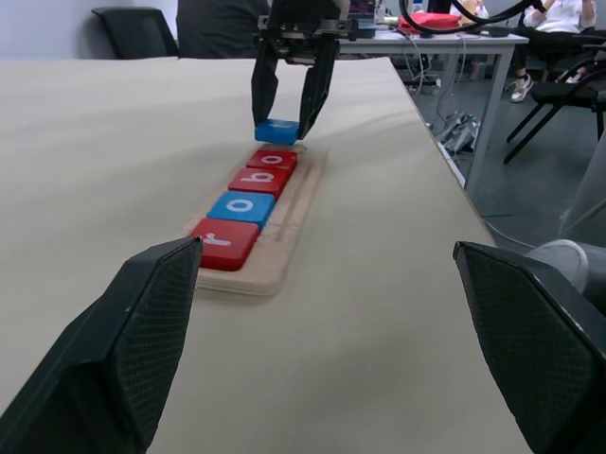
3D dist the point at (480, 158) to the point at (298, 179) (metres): 1.320
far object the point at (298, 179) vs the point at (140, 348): point at (298, 179)
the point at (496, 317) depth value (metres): 0.077
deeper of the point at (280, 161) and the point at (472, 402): point at (280, 161)
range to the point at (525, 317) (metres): 0.067
